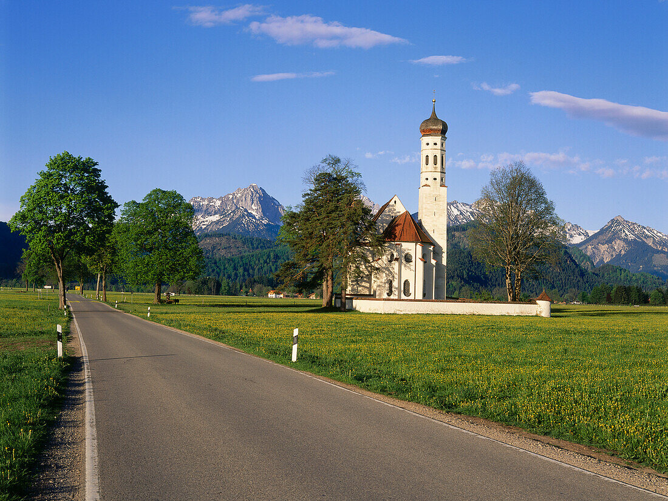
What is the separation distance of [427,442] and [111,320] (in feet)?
96.6

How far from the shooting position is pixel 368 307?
4828 centimetres

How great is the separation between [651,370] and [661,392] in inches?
143

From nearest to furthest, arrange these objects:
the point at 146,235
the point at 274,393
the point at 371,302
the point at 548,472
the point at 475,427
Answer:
the point at 548,472, the point at 475,427, the point at 274,393, the point at 371,302, the point at 146,235

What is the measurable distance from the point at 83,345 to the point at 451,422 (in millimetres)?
15190

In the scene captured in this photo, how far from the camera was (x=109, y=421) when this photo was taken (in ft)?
27.6

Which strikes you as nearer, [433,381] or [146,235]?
[433,381]

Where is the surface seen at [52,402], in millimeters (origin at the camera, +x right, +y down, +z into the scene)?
(-5229, 2820, 9750)

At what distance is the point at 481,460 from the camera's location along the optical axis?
670 centimetres

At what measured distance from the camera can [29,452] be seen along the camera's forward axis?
673 centimetres

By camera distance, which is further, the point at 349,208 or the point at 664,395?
the point at 349,208

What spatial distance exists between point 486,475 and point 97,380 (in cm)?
944

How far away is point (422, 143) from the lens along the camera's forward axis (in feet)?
216

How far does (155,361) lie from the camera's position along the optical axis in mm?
15273

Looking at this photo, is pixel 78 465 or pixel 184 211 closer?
pixel 78 465

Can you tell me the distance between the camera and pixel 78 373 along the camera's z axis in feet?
43.1

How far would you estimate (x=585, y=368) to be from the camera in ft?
48.7

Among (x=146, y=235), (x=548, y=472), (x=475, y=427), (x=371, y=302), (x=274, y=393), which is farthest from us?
(x=146, y=235)

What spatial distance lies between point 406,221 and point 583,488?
55.2m

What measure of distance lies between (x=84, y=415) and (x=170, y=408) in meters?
1.39

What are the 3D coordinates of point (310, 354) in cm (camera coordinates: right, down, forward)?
(-75, 337, 1694)

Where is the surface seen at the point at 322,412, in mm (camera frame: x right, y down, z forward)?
(-196, 2831, 9164)

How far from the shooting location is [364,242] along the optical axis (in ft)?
171
